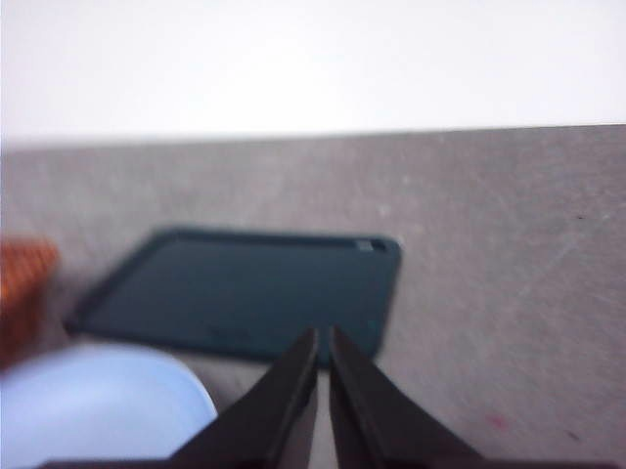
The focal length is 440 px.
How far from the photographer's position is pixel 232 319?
0.341 m

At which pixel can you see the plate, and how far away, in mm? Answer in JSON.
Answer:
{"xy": [98, 409], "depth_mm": 289}

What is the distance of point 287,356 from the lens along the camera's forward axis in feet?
0.331

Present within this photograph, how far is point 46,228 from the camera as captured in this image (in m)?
0.542

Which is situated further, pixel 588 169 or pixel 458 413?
pixel 588 169

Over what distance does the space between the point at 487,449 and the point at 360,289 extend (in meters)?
0.152

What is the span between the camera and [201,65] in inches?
29.61

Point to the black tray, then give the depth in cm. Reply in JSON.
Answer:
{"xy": [245, 293], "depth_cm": 36.8}

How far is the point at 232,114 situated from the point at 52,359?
544 millimetres

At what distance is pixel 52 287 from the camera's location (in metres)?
0.420

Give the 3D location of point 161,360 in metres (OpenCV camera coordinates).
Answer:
(-0.103, 0.082, 0.286)

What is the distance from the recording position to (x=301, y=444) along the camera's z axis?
8.6 centimetres

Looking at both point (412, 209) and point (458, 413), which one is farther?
point (412, 209)

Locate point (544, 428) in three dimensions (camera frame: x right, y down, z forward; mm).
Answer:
(121, 106, 242)

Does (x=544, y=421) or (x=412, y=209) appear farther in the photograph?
(x=412, y=209)

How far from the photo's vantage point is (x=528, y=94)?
654 mm

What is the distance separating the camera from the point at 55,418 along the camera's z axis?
287 mm

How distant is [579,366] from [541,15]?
0.519 meters

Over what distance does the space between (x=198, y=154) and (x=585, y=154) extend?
562 millimetres
